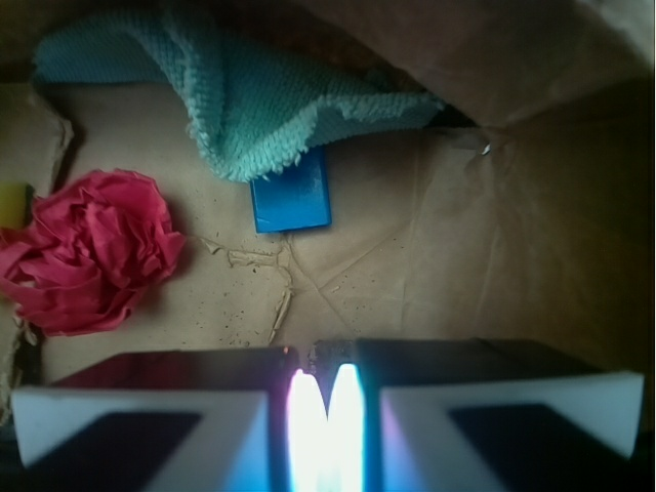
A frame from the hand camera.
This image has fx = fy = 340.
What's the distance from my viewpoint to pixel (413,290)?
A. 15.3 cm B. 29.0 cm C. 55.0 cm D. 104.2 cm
A. 15.3 cm
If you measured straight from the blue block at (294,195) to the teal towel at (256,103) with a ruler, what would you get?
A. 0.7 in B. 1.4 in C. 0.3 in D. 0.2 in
B. 1.4 in
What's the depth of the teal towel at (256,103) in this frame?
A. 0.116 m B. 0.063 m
A. 0.116 m
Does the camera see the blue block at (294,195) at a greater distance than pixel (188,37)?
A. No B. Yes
B. Yes
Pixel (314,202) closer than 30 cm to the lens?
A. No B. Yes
B. Yes
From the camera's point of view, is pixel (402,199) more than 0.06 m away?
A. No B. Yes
B. Yes
